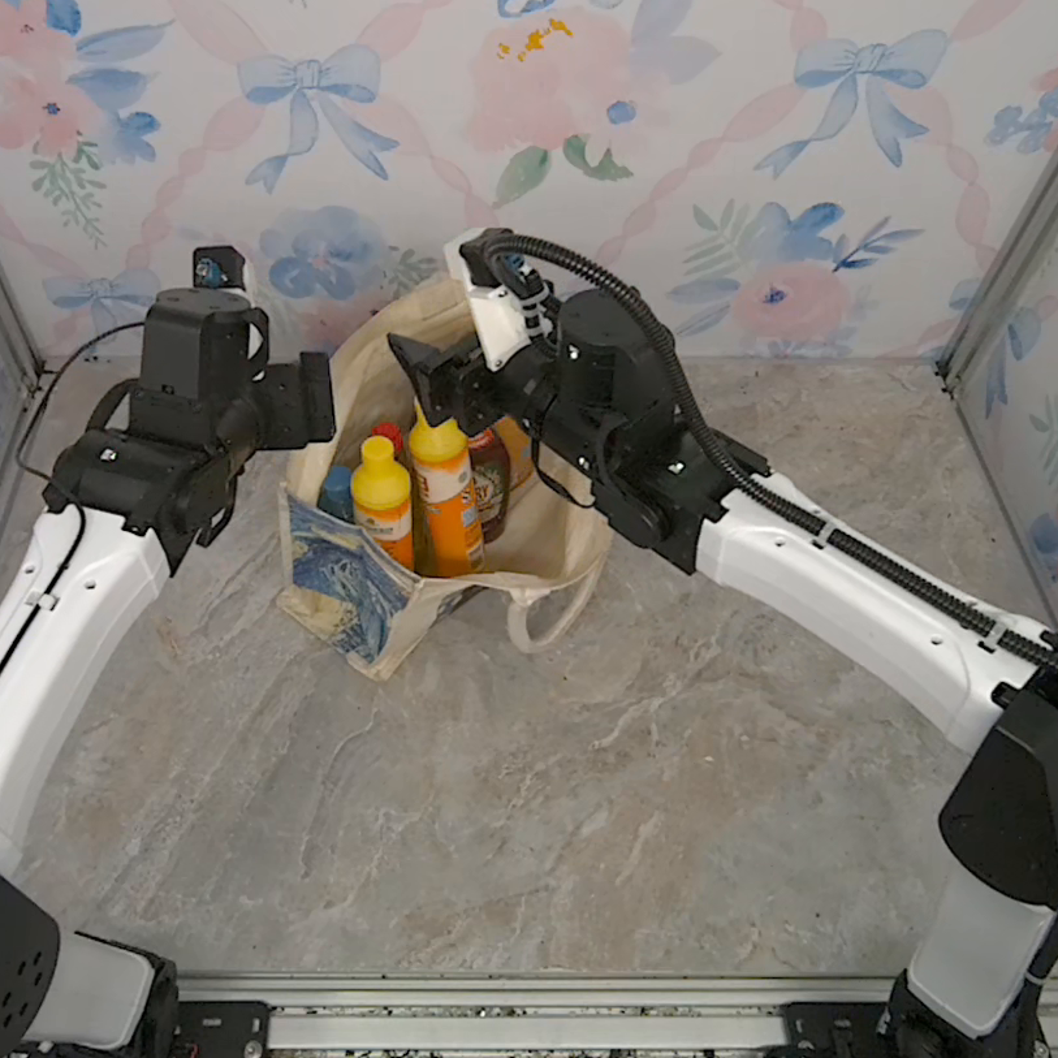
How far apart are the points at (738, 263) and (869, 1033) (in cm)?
79.5
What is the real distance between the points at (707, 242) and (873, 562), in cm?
68.8
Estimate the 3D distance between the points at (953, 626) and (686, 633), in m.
0.511
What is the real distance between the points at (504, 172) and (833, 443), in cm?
50.5
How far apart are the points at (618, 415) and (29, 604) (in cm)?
35.1
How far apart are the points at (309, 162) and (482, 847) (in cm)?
72.3
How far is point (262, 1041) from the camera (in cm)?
76.1
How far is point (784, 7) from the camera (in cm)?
93.2
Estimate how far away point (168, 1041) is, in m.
0.693
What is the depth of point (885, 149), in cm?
104.8
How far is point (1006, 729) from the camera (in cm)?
45.3
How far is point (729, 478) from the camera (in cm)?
56.4
